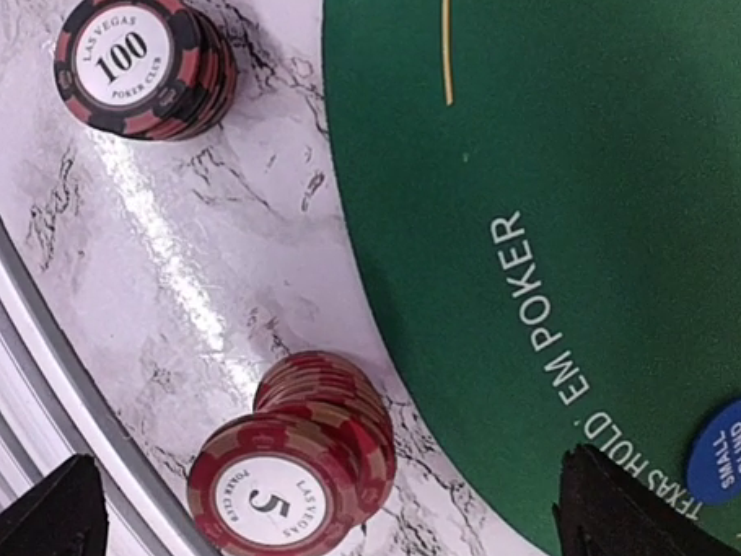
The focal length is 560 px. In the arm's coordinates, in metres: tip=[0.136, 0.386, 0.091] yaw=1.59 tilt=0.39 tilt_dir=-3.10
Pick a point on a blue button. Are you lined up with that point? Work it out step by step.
Blue button: pixel (730, 455)
Spot straight below the gripper: (334, 434)
Offset right in the image ≈ 0.160 m
Offset up in the image ≈ -0.055 m
Image right, in the arm's axes = (cos(yaw), sin(yaw)) = (cos(1.59), sin(1.59)) = (-0.019, 1.000)
Image up, in the arm's axes = (-sin(yaw), cos(yaw)) = (-1.000, -0.019)
Move = offset right × image right + offset up × image up = 0.160 × (-0.019, 1.000) + (-0.055) × (-1.000, -0.019) = (0.052, 0.161) m
New position = tip + move = (0.136, 0.386) + (0.052, 0.161) = (0.188, 0.547) m
Length of the move = √(0.052² + 0.161²) = 0.169 m
Lined up (within 0.02 m)? 0.169 ≥ 0.02, so no
